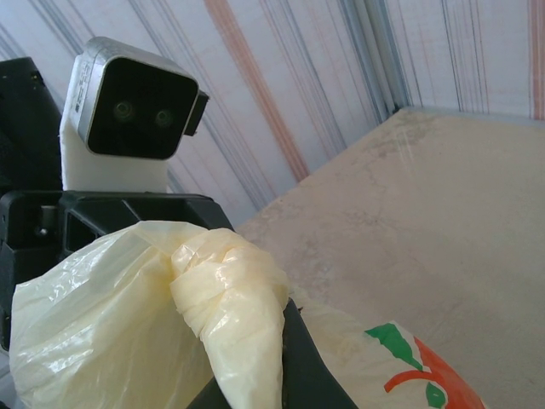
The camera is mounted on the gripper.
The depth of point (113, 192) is 154mm.
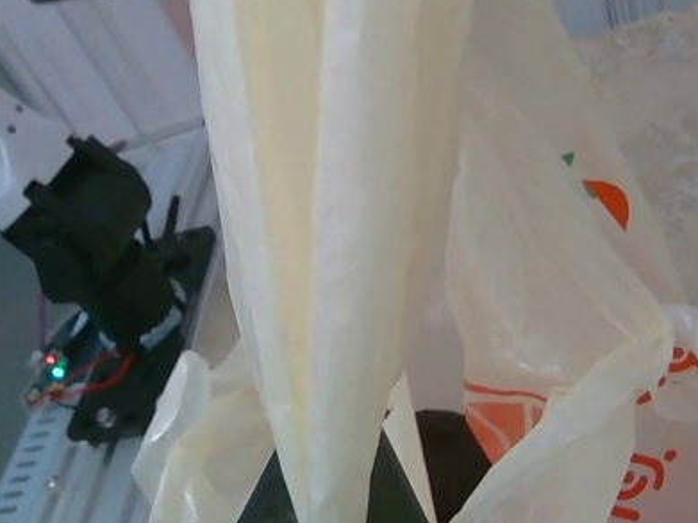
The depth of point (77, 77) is 763mm.
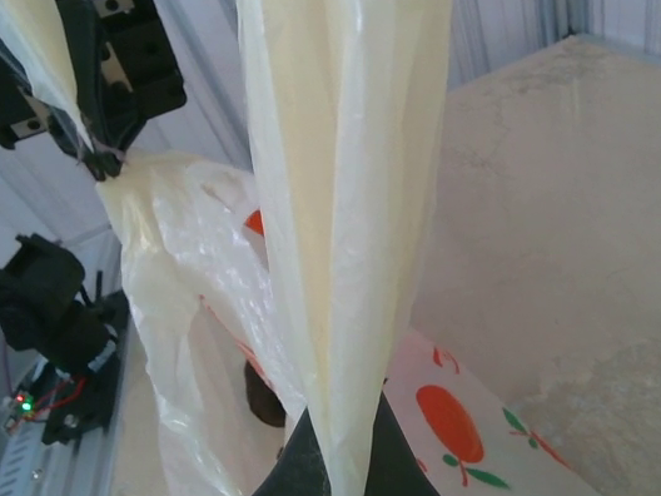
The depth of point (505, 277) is 437mm.
